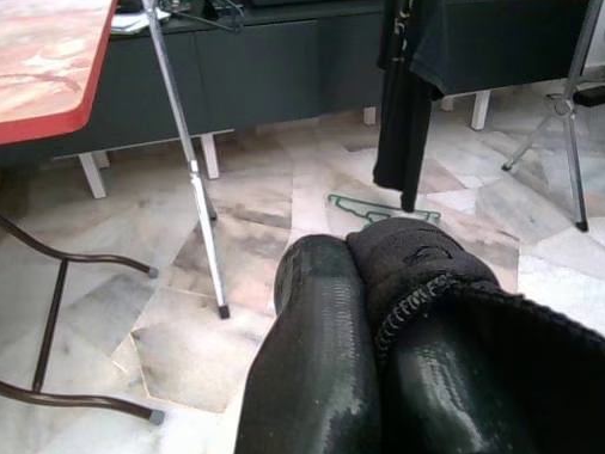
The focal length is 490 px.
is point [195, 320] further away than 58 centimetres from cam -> Yes.
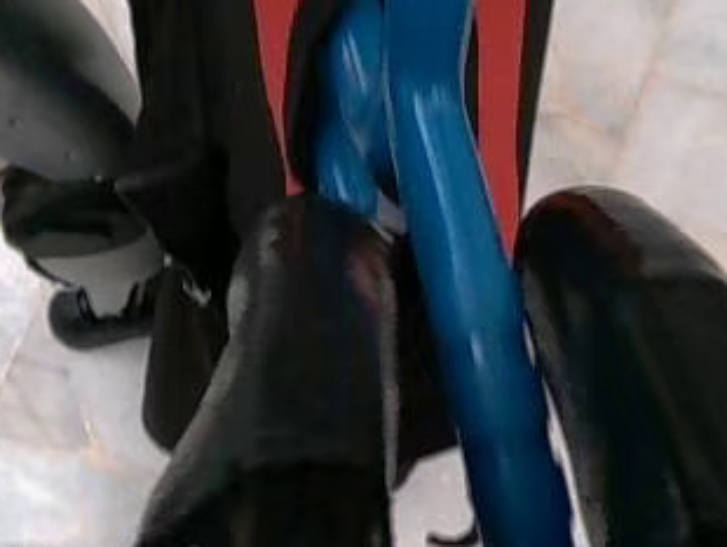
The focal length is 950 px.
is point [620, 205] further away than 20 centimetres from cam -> No.
